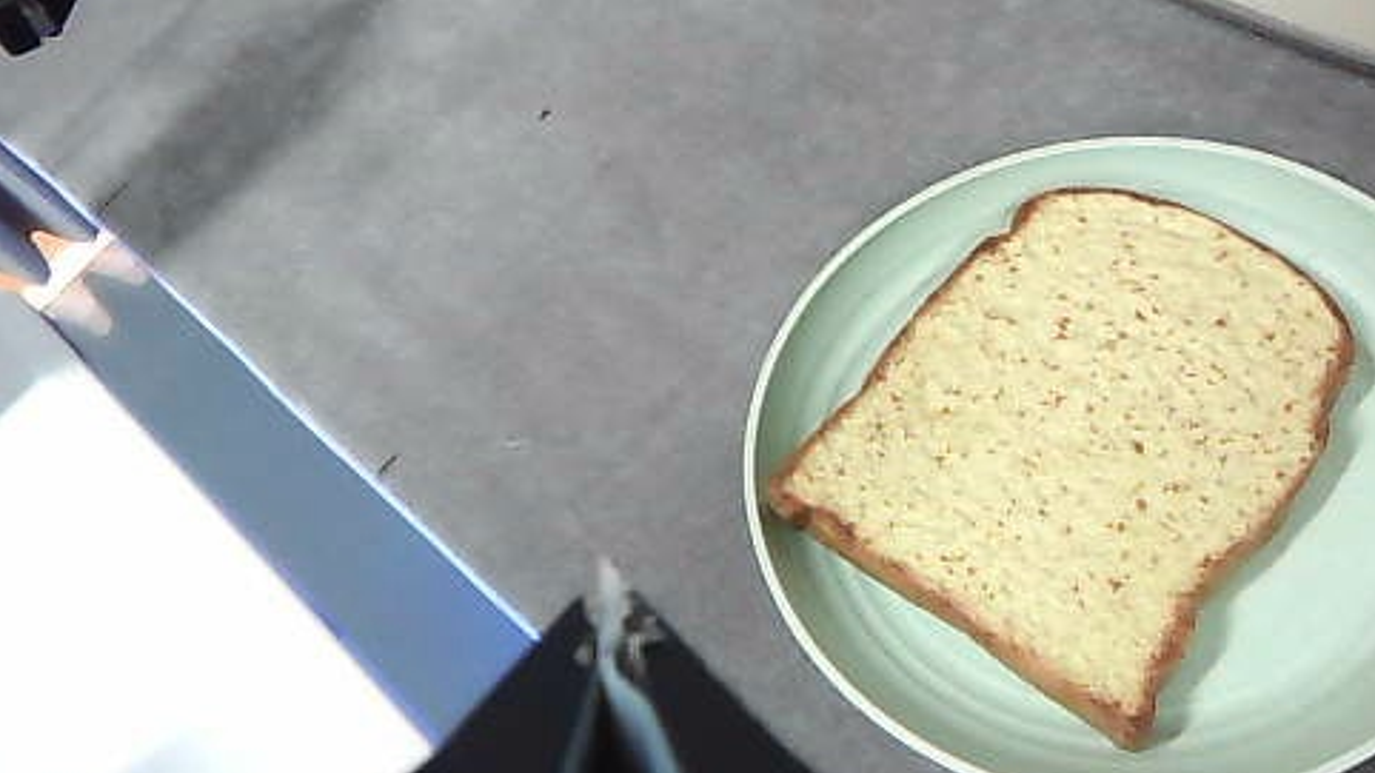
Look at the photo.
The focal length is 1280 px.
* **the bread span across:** 11.1cm.
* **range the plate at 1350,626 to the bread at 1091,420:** 8.0cm.
